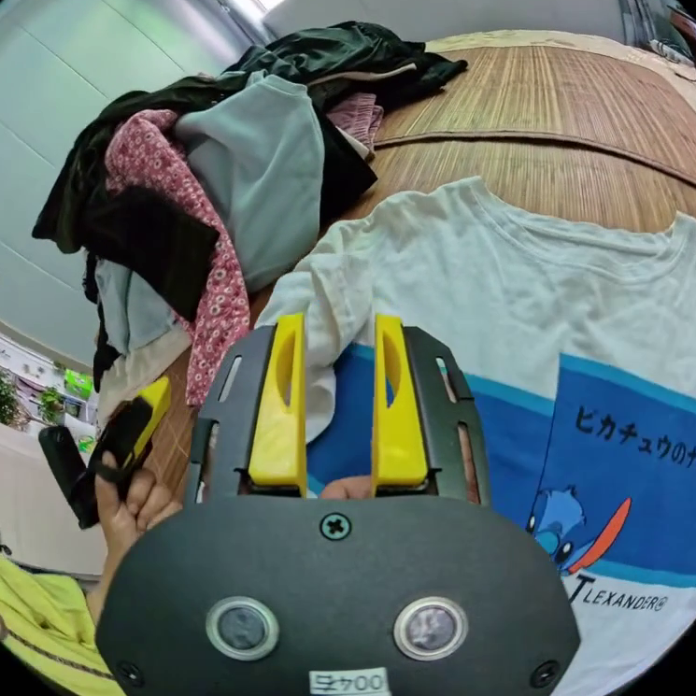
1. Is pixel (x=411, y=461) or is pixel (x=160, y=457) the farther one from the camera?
Pixel (x=160, y=457).
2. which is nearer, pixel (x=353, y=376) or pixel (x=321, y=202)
Pixel (x=353, y=376).
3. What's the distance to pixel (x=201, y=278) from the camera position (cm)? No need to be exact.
31 cm.
